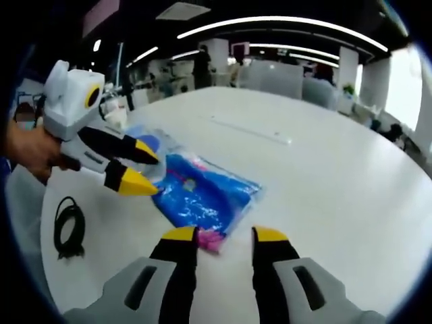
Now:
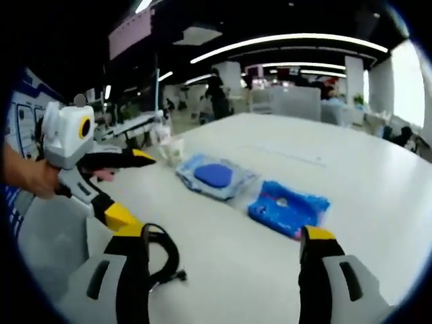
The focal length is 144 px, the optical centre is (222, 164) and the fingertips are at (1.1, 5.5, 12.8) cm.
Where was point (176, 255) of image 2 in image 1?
[83, 230]
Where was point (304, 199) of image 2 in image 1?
[215, 184]
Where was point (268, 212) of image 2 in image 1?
[169, 198]
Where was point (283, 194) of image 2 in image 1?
[191, 173]
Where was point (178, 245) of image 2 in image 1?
[86, 220]
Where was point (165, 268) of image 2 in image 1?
[70, 241]
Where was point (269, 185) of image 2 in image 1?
[172, 160]
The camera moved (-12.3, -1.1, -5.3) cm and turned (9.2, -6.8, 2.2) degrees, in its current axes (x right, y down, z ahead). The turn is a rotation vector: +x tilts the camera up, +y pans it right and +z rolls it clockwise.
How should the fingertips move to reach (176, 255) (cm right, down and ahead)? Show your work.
Same point in image 1: (83, 230)
Lens distortion: too large to triangulate
Depth ~ 17.2 cm
Right of the camera ~ -6.6 cm
Down from the camera ~ 13.4 cm
From the fingertips = (right, down, depth) - fingertips = (-6.6, 13.4, 17.2) - (1.1, 5.5, 12.8) = (-7.7, 7.9, 4.4) cm
Between the fingers? no
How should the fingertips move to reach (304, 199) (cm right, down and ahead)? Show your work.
Same point in image 1: (215, 184)
Lens distortion: too large to triangulate
Depth ~ 20.7 cm
Right of the camera ~ 13.7 cm
Down from the camera ~ 5.9 cm
From the fingertips = (right, down, depth) - fingertips = (13.7, 5.9, 20.7) - (1.1, 5.5, 12.8) = (12.6, 0.4, 7.9) cm
Between the fingers? no
